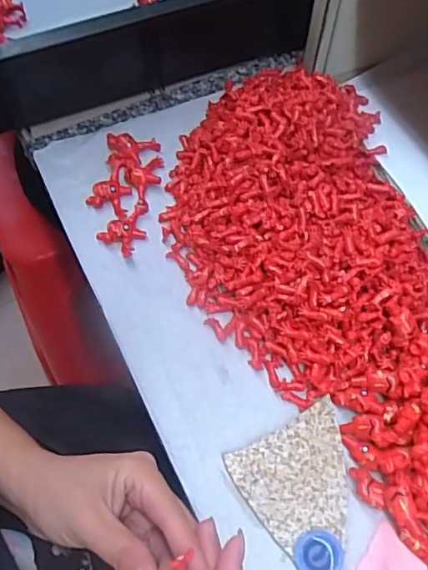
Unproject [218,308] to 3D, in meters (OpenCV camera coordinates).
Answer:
(0.003, 0.018, 0.431)

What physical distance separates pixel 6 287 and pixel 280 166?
0.94 m

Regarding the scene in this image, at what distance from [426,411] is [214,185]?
0.786 ft

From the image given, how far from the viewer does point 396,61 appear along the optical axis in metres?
0.53

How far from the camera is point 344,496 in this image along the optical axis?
367 mm

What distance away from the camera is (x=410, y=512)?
1.139 ft

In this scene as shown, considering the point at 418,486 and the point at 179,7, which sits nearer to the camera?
the point at 418,486

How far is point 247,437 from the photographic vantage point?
38.4 cm

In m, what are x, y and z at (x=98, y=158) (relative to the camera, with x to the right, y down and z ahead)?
(-0.101, -0.111, 0.488)

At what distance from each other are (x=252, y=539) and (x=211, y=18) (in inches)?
15.59

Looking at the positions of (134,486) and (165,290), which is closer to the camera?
(134,486)

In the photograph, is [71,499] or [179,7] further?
[179,7]

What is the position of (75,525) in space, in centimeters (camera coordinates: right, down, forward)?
(-7.2, 12.5, 28.5)

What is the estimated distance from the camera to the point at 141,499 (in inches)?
11.35

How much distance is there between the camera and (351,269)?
1.348ft

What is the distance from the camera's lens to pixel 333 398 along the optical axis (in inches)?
15.75

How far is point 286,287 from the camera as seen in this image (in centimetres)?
41.0

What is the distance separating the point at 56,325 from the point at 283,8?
0.61 m

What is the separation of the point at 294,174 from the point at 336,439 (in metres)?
0.21

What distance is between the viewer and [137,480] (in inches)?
11.61

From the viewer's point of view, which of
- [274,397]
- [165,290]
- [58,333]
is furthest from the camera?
[58,333]

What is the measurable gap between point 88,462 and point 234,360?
141 mm

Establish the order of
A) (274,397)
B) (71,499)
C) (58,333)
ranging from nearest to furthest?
(71,499) < (274,397) < (58,333)
